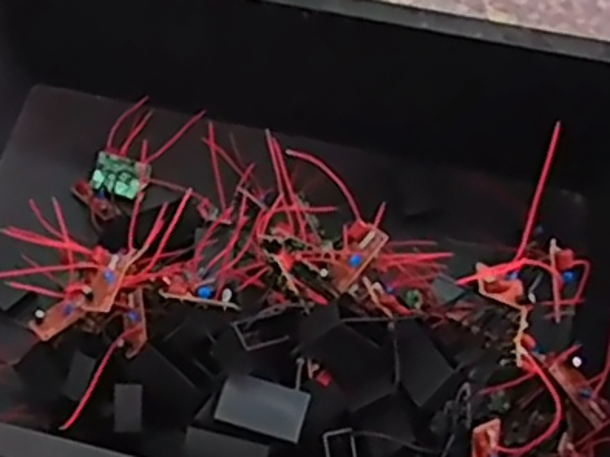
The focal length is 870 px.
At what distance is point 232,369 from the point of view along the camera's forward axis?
499 mm

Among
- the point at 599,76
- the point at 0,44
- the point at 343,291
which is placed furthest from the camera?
the point at 0,44

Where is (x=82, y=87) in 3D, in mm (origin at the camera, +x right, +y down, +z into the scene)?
(-195, -124, 759)

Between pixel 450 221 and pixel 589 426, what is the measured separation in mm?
228

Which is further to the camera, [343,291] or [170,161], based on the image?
[170,161]

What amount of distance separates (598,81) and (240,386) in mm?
328

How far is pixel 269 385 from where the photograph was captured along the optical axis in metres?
0.482

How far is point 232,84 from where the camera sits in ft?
2.330

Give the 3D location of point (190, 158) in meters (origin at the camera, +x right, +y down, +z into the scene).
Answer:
(-0.096, -0.059, 0.731)

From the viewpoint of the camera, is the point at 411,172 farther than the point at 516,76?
Yes

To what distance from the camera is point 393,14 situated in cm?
60.1

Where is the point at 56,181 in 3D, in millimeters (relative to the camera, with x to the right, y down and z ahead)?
(-210, -40, 724)

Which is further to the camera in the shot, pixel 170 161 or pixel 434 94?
pixel 170 161

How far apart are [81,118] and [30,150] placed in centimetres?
5.3

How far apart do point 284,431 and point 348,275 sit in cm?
9.6

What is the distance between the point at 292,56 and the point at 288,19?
45 millimetres

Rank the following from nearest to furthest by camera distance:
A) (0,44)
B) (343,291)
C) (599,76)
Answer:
(343,291) → (599,76) → (0,44)

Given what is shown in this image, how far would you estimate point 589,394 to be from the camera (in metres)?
0.510

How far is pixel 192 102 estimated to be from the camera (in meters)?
0.746

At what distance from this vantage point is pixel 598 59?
1.939ft

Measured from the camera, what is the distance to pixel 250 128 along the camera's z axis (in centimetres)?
74.3

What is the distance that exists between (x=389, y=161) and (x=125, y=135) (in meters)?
0.224

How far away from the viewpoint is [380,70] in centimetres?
64.7
